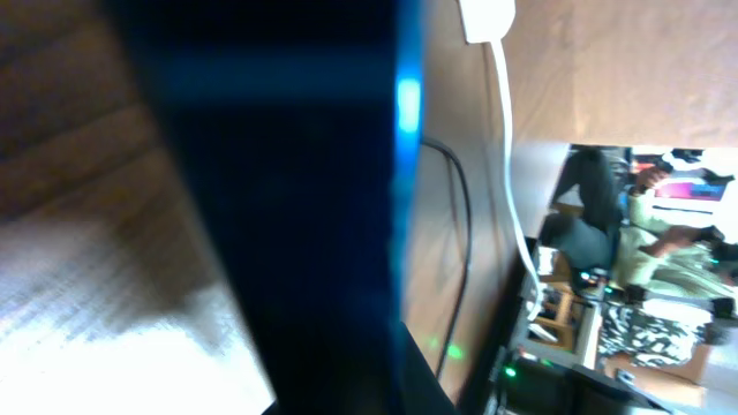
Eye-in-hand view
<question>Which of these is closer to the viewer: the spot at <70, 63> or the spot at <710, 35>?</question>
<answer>The spot at <70, 63>.</answer>
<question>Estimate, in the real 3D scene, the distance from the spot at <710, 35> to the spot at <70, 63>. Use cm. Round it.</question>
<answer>79cm.</answer>
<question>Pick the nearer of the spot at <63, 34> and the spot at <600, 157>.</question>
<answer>The spot at <63, 34>.</answer>
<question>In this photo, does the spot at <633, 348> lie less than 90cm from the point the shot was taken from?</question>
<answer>No.</answer>
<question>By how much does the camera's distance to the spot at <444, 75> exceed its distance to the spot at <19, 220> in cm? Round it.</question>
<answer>19cm.</answer>
